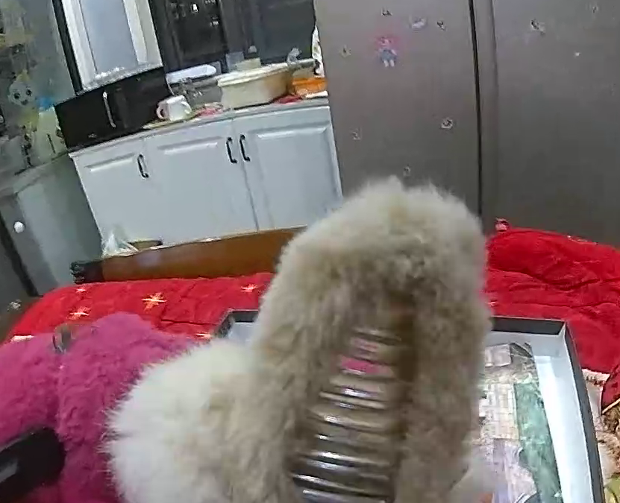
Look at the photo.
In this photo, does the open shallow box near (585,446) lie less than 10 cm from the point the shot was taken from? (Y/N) N
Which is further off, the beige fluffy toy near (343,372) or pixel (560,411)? pixel (560,411)
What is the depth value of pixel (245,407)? ~7.4 cm
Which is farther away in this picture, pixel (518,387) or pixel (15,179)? pixel (15,179)
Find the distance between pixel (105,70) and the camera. ~210.7 cm
